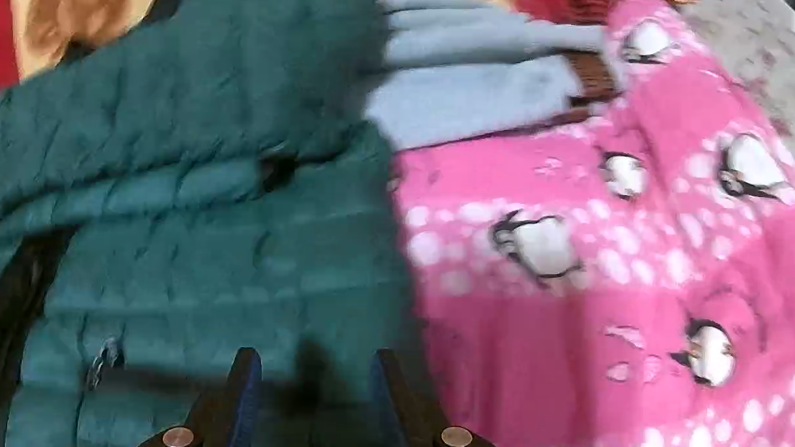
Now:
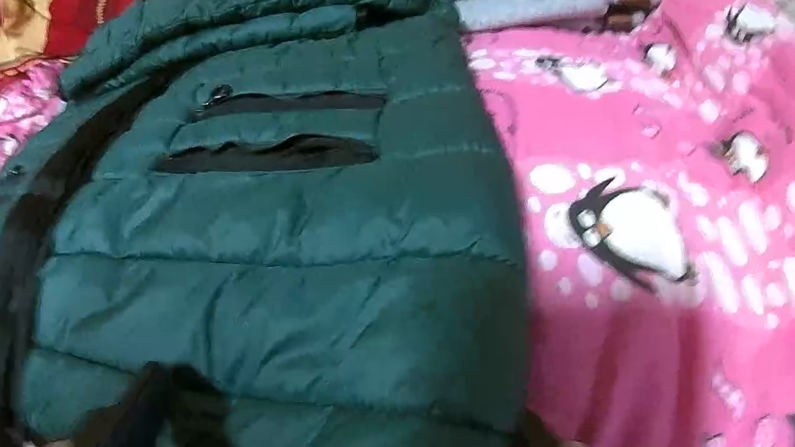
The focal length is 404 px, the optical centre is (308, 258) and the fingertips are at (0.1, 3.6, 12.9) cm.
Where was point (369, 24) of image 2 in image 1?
[276, 183]
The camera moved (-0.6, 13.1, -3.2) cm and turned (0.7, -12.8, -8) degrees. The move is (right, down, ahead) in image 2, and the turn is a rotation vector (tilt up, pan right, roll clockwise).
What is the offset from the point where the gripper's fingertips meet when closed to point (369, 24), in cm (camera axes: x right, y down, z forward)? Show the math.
In image 1: (276, 183)
Lens distortion: too large to triangulate
Depth: about 25.5 cm
Right of the camera: about 4.4 cm
Down from the camera: about -17.0 cm
From the fingertips = (right, down, depth) - fingertips = (4.4, -17.0, 25.5) - (0.1, 3.6, 12.9) = (4.3, -20.6, 12.6) cm
Between the fingers? no
